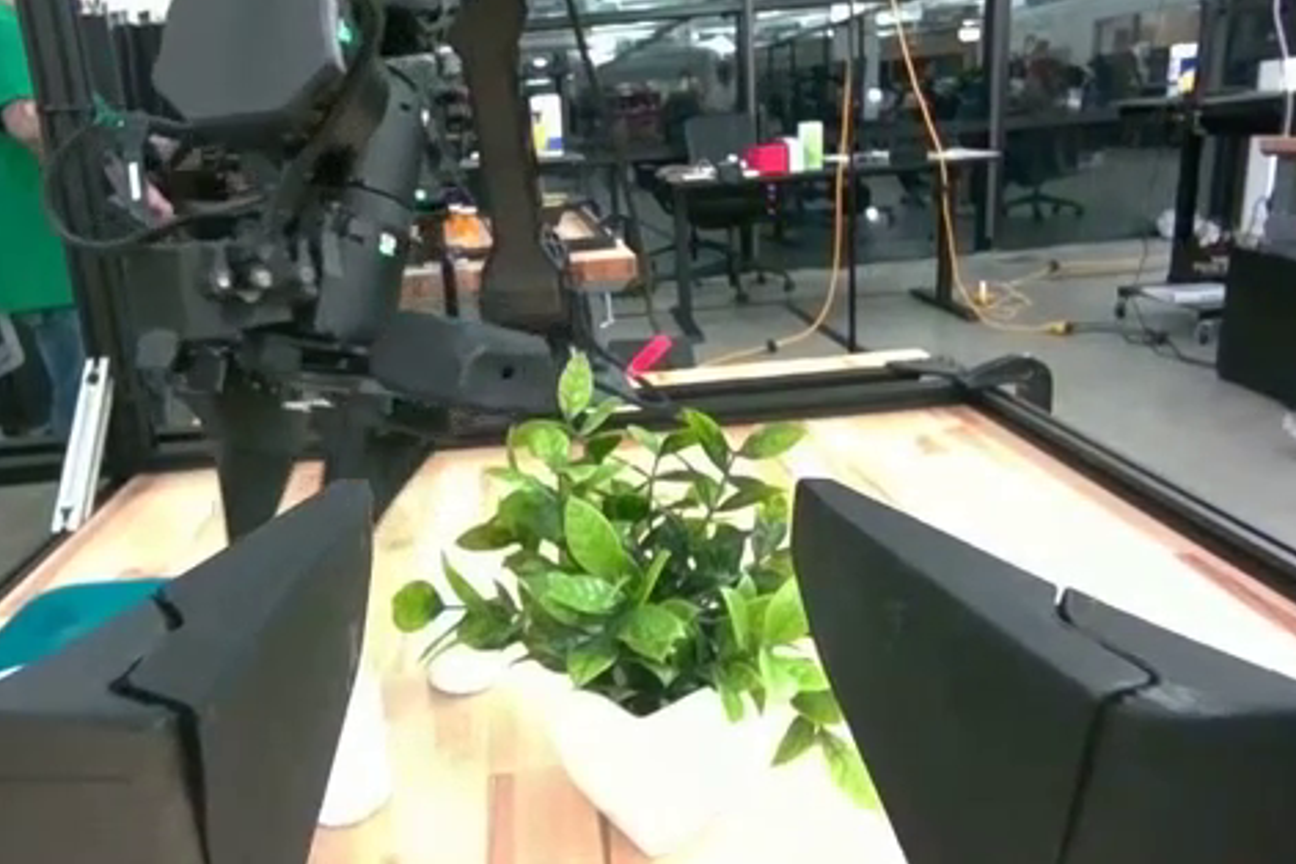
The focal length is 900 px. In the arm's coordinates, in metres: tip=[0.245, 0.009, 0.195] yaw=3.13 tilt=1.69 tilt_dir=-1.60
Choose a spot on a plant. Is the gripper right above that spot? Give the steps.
Plant: pixel (648, 559)
Going straight down, the gripper lands: below the image
Gap right in the image ≈ 0.023 m
Gap up in the image ≈ 0.184 m
Image right, in the arm's axes = (cos(yaw), sin(yaw)) = (cos(3.13), sin(3.13)) = (-1.000, 0.012)
Image up, in the arm's axes = (-sin(yaw), cos(yaw)) = (-0.012, -1.000)
Move = gap right * image right + gap up * image up = 0.023 * (-1.000, 0.012) + 0.184 * (-0.012, -1.000) = (-0.025, -0.184) m
New position = tip + move = (0.245, 0.009) + (-0.025, -0.184) = (0.220, -0.175) m
Length of the move = sqrt((-0.025)^2 + (-0.184)^2) = 0.186 m
Lined up (within 0.02 m)? 0.186 >= 0.02, so no
